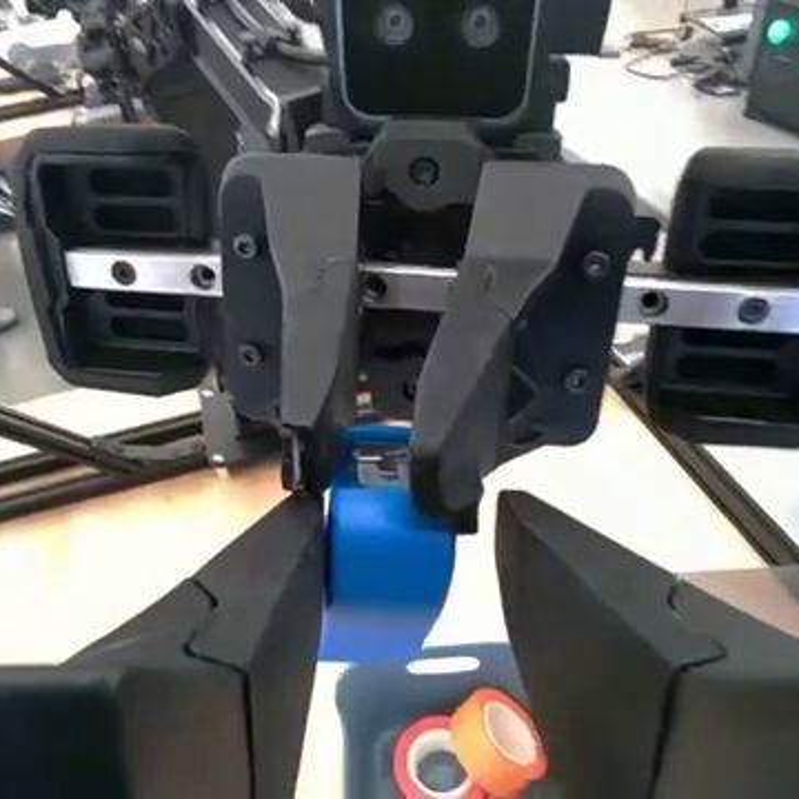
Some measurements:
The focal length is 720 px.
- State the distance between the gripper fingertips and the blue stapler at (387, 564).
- 9mm.
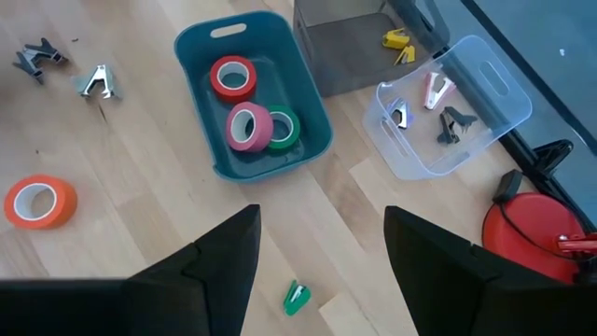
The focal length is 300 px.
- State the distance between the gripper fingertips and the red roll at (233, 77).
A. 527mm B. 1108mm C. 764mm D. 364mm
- D. 364mm
